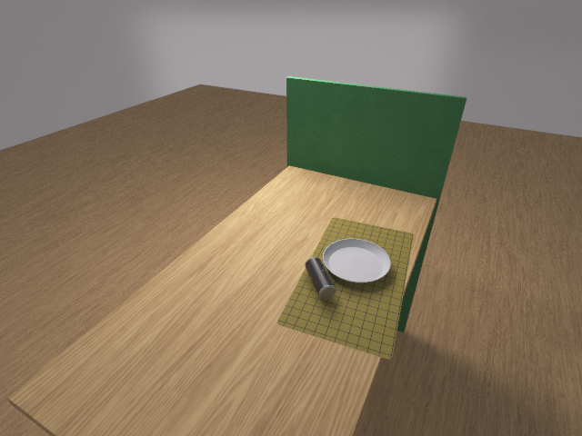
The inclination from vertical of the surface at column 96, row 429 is 90°.
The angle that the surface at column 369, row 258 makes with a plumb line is 90°.
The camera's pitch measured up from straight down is 56°.
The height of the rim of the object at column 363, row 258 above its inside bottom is 0.8in.
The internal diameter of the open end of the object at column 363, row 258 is 8.1in.
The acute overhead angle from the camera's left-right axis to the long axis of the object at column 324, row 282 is 74°.
